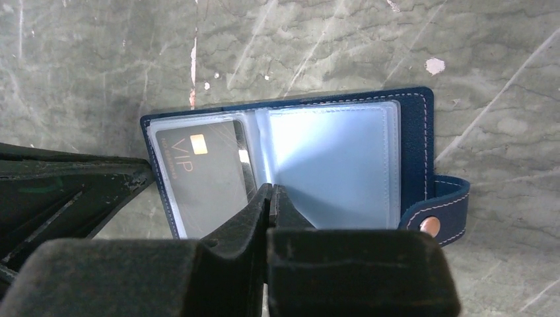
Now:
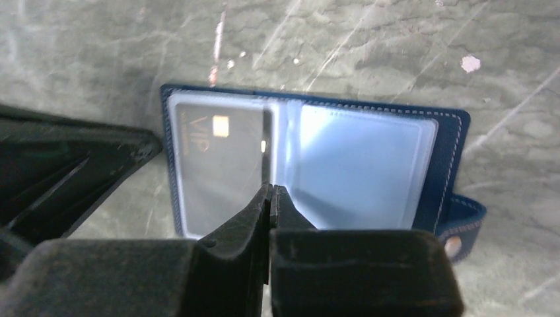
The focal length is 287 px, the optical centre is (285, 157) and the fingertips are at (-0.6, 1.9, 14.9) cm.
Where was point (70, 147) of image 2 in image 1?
[65, 181]
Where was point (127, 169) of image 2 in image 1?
[122, 198]
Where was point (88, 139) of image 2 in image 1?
[82, 172]
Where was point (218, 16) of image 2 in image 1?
[191, 41]
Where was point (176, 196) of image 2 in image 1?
[173, 221]
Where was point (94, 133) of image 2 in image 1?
[87, 167]
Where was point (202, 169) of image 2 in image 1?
[191, 189]
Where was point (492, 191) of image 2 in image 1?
[476, 193]
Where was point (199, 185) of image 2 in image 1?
[192, 206]
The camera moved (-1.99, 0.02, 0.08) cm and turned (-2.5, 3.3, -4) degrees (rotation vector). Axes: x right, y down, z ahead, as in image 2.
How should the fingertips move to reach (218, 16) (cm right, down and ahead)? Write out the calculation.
Match in image 1: (191, 41)
Lens distortion: small
Without the rotation = (191, 41) rotated by (2.5, -3.3, 4) degrees = (179, 16)
Parallax in x = 179 - 218 = -39 px
Pixels from centre = 179 - 285 = -106 px
Depth = (focal length * move right - pixels from centre * move ahead) / parallax = (287 * (-1.99) - (-106) * 0.08) / (-39) = (-571.13 - (-8.48)) / (-39) = -562.65 / (-39) = 14.4 cm
Right of the camera = (x - centre x) * depth / focal length = (218 - 285) * 14.4 / 287 = -3.4 cm
Down from the camera = (y - centre y) * depth / focal length = (16 - 157) * 14.4 / 287 = -7.1 cm
From the fingertips = (right, down, depth) - fingertips = (-3.4, -7.1, 14.4) - (-0.6, 1.9, 14.9) = (-2.8, -9.0, -0.5) cm
Would the fingertips close on that exact spot? no
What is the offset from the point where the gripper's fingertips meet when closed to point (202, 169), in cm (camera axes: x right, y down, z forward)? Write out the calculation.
Match in image 1: (191, 189)
Lens distortion: small
Without the rotation = (191, 189) rotated by (2.5, -3.3, 4) degrees = (171, 170)
Parallax in x = 171 - 202 = -31 px
Pixels from centre = 171 - 285 = -114 px
Depth = (focal length * move right - pixels from centre * move ahead) / parallax = (287 * (-1.99) - (-114) * 0.08) / (-31) = (-571.13 - (-9.12)) / (-31) = -562.01 / (-31) = 18.1 cm
Right of the camera = (x - centre x) * depth / focal length = (202 - 285) * 18.1 / 287 = -5.2 cm
Down from the camera = (y - centre y) * depth / focal length = (169 - 157) * 18.1 / 287 = 0.8 cm
From the fingertips = (right, down, depth) - fingertips = (-5.2, 0.8, 18.1) - (-0.6, 1.9, 14.9) = (-4.6, -1.1, 3.2) cm
Would the fingertips close on that exact spot? no
